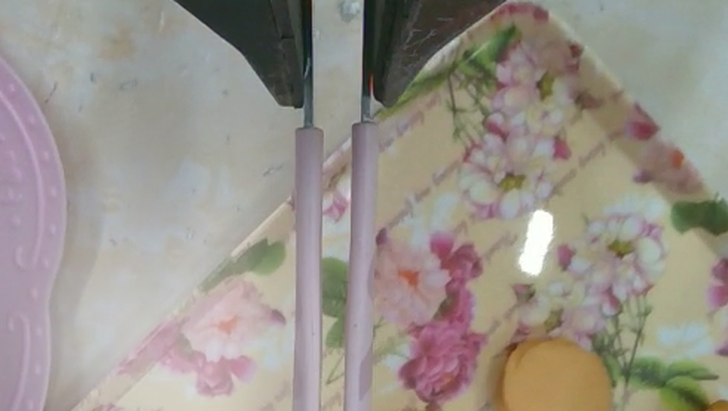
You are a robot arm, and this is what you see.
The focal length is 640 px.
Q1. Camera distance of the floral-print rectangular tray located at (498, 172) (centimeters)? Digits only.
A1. 24.6

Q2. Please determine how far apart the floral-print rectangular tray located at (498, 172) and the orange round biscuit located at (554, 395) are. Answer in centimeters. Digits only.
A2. 8.3

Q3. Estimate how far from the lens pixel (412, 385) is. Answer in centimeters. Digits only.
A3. 24.7

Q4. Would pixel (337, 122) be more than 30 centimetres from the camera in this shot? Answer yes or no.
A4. no

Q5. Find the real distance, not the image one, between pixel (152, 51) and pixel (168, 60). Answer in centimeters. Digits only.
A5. 0.7

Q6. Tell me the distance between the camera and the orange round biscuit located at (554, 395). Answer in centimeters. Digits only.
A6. 23.9

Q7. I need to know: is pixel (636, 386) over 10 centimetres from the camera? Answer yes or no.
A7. yes

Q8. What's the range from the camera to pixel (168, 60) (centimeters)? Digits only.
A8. 22.7

